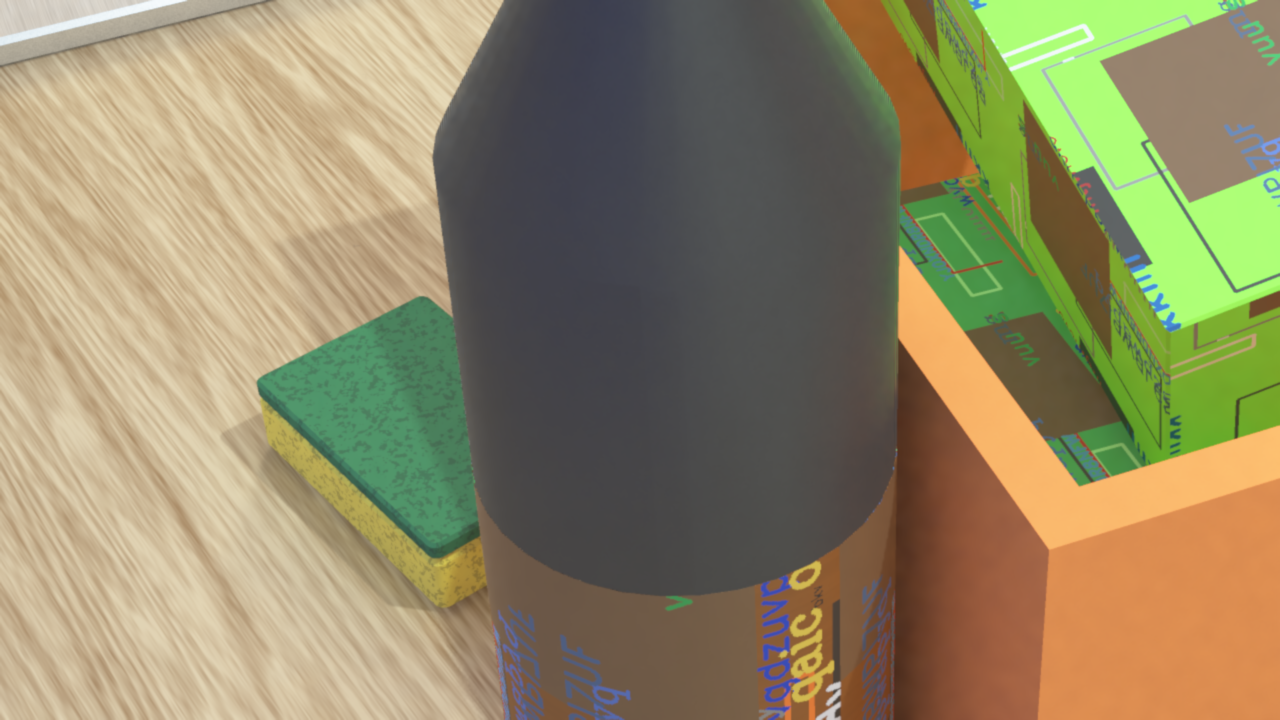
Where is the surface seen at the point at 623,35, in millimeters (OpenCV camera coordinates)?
(-3, -56, 449)

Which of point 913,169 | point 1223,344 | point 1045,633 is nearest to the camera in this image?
point 1045,633

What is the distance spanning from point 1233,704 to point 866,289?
13.2 cm

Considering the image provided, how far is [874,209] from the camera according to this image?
47.4 centimetres

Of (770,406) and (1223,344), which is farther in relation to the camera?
(1223,344)

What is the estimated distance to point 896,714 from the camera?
0.613m

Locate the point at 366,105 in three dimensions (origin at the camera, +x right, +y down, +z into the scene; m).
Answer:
(-0.096, -0.089, 0.914)

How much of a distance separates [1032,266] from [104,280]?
31.2 centimetres

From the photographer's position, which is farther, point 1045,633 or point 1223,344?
point 1223,344

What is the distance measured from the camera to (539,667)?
0.540 m

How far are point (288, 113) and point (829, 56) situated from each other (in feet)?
1.551

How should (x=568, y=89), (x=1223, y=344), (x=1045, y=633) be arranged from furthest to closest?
(x=1223, y=344) > (x=1045, y=633) > (x=568, y=89)

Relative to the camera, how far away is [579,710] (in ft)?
1.770

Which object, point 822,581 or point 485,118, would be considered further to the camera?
point 822,581

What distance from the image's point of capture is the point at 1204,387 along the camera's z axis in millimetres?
600

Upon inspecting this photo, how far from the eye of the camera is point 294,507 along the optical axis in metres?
0.760

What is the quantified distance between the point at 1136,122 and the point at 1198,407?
68mm

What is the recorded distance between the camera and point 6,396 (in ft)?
2.640

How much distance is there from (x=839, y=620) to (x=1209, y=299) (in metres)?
0.120

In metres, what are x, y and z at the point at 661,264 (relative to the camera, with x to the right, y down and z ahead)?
(0.004, -0.017, 0.457)

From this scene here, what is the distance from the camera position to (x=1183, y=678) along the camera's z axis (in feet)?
1.742

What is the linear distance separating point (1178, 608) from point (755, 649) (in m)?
0.084

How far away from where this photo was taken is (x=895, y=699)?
610 millimetres
